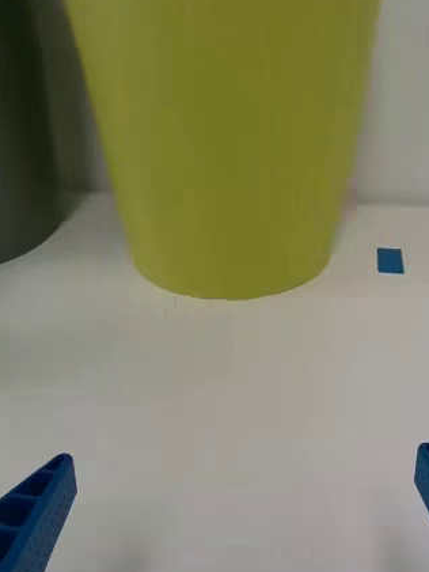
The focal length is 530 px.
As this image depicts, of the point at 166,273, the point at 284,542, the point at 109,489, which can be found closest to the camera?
the point at 284,542

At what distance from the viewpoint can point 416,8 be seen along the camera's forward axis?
1.327 feet

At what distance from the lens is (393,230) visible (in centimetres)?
44.3

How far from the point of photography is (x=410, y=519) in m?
0.22

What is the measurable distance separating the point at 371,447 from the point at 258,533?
72 mm

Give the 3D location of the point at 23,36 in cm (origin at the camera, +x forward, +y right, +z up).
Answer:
(37.5, -12.9, 16.9)

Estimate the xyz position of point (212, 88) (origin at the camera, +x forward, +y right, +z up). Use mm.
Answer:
(283, -1, 103)

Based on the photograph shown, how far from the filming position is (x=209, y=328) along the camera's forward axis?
338 millimetres

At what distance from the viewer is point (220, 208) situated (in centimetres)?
32.4

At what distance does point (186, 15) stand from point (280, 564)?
0.25m

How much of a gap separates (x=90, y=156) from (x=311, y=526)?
1.315 feet

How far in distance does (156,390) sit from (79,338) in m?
0.07

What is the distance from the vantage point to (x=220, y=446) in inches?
10.10

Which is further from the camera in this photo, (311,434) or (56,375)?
(56,375)

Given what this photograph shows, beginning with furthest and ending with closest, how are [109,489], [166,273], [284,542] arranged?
1. [166,273]
2. [109,489]
3. [284,542]

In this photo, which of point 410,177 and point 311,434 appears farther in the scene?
point 410,177

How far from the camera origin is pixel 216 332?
0.33 metres

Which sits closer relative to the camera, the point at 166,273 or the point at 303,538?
the point at 303,538

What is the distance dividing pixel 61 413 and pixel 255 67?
20.6cm

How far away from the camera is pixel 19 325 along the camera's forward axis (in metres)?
0.35

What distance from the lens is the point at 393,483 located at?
23.3 centimetres

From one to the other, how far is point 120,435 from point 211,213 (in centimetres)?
14.1

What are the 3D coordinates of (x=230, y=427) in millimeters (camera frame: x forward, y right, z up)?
(266, 8, -72)
